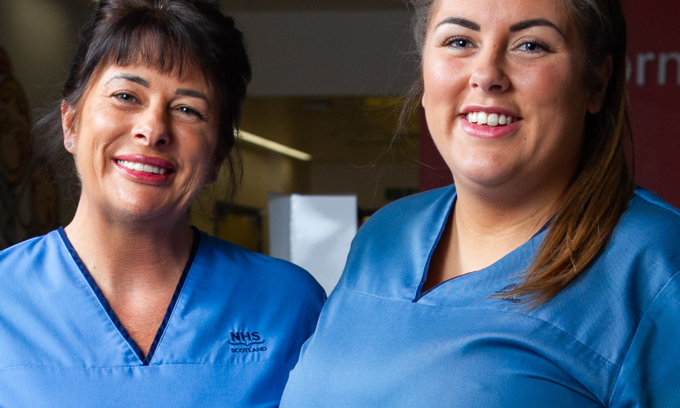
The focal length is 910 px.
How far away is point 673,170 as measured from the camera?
409cm

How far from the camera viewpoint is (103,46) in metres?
1.42

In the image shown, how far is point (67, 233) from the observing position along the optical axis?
1.51 metres

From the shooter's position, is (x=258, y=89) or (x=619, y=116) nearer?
(x=619, y=116)

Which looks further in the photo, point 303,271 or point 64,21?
point 64,21

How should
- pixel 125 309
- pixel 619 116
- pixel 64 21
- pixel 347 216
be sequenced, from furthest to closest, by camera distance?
pixel 64 21 → pixel 347 216 → pixel 125 309 → pixel 619 116

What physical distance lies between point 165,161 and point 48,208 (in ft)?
18.3

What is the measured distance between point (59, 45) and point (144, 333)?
6027mm

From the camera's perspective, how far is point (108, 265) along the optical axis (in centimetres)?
146

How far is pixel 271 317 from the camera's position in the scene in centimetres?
149

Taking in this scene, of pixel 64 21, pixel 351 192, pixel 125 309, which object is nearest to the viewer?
pixel 125 309

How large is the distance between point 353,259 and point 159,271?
325mm

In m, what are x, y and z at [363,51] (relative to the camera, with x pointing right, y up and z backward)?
(0.20, 1.28, -7.69)

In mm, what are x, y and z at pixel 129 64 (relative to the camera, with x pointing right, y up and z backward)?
(-322, 213, -1393)

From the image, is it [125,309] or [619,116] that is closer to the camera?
[619,116]

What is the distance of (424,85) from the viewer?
1.29 meters

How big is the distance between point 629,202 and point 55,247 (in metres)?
0.90

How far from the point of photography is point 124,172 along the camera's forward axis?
4.50ft

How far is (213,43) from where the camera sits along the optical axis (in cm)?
144

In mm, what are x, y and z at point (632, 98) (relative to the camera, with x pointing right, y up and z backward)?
(1313, 472, -4133)

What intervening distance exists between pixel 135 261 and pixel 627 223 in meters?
0.78

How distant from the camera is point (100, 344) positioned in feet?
4.54

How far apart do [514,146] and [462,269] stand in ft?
0.70
